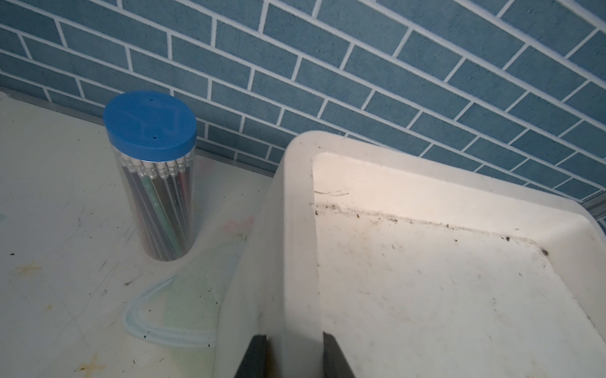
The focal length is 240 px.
greater camera distance (the point at column 417, row 101, the blue lid at column 150, row 130)	The point at column 417, row 101
the point at column 361, row 95 distance from lens	38.8 cm
real distance the point at column 286, row 121 to the blue lid at column 150, row 130	26.4 cm
the point at column 71, row 254 z distance from camera	28.1 cm
distance from the point at column 71, row 254 to the point at column 361, row 95	45.1 cm
distance from camera to the point at column 286, row 121	42.5 cm
